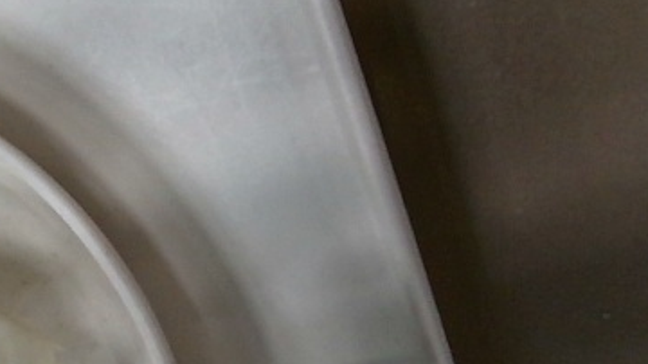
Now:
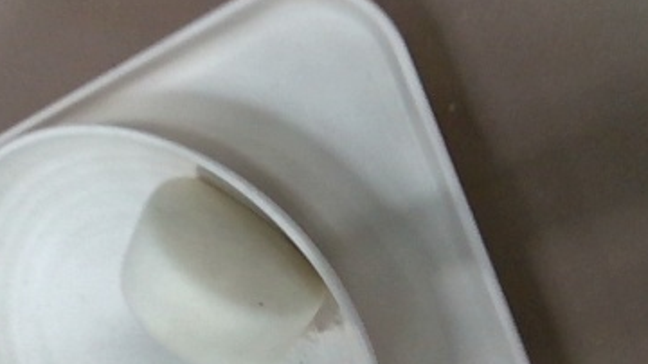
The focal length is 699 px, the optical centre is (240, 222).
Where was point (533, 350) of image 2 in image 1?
[443, 275]
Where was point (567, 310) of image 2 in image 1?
[501, 213]
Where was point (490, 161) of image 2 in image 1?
out of view
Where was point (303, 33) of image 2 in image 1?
out of view
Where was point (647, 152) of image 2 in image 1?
out of view
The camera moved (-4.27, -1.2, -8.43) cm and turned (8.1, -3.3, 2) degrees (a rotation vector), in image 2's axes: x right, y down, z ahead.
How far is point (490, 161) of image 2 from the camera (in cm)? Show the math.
Match in image 1: out of view, so can't triangulate
Depth ~ 20.0 cm
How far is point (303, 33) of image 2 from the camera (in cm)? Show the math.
Match in image 1: out of view, so can't triangulate
Depth ~ 21.2 cm
